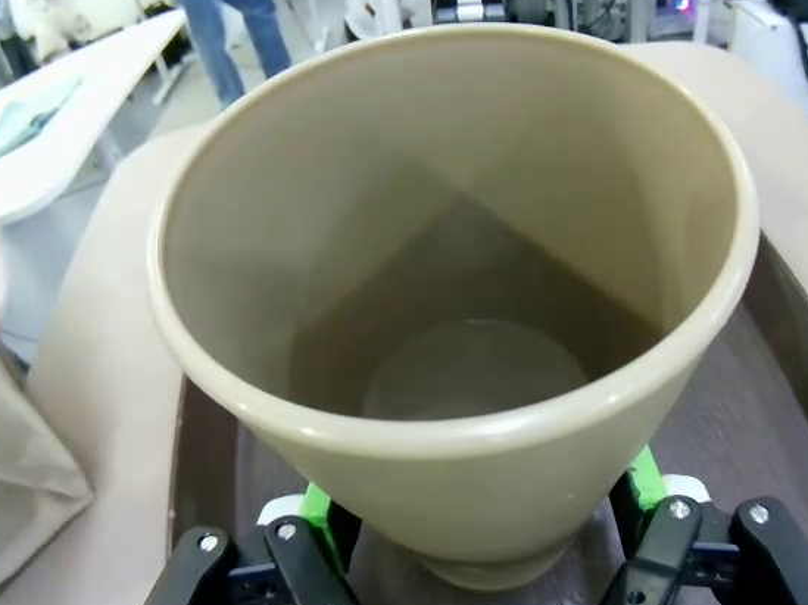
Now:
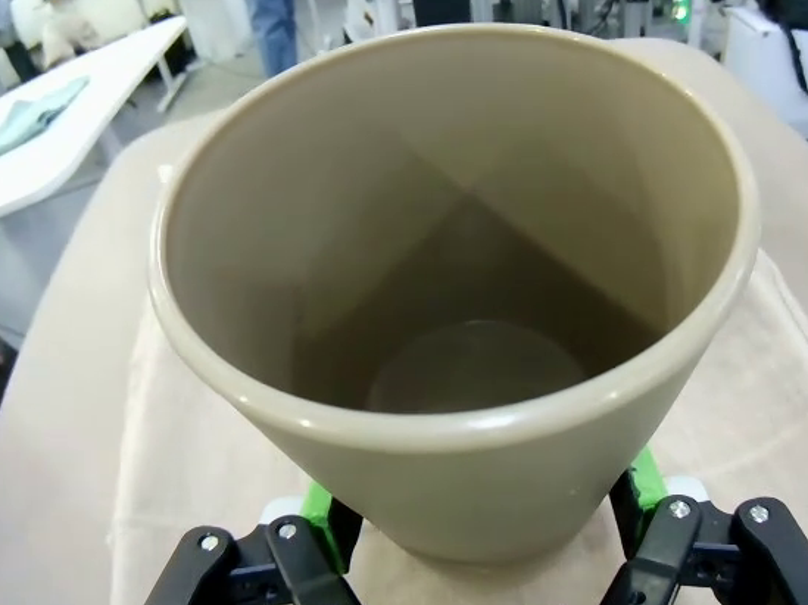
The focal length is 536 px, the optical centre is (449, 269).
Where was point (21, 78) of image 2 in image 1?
[14, 73]
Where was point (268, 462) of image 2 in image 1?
hidden
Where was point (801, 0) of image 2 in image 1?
out of view
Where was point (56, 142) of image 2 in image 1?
[51, 147]
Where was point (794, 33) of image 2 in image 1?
[802, 27]
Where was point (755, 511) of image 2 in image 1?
on the gripper
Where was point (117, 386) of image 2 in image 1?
[132, 443]
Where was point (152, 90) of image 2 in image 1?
[148, 83]
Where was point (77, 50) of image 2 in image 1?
[71, 44]
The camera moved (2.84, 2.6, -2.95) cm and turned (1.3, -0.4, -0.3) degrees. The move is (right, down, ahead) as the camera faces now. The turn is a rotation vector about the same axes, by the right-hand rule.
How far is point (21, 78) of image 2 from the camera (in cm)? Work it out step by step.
Same point in image 1: (14, 73)
Lens distortion: too large to triangulate
Depth by eye ~ 336.6 cm
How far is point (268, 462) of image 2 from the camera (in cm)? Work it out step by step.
Same point in image 1: hidden, so can't triangulate
Depth by eye ~ 20.9 cm
